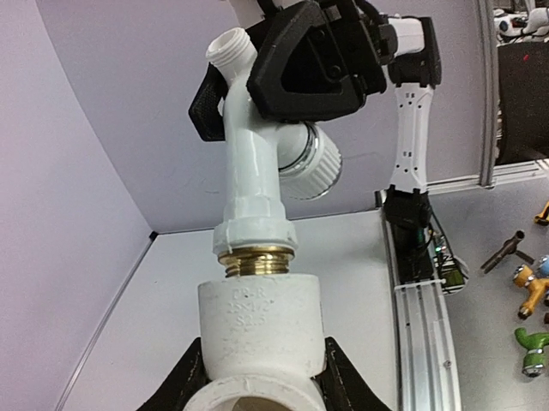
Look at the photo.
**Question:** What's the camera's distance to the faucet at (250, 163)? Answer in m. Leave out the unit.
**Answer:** 0.093

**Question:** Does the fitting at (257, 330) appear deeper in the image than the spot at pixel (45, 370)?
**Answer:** nope

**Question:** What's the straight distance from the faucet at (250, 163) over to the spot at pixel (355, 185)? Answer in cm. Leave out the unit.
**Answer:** 67.0

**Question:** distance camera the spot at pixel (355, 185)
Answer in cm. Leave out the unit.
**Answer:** 72.1

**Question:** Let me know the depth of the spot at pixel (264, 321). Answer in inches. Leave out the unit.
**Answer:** 2.6

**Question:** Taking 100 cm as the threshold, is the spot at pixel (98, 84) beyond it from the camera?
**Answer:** nope

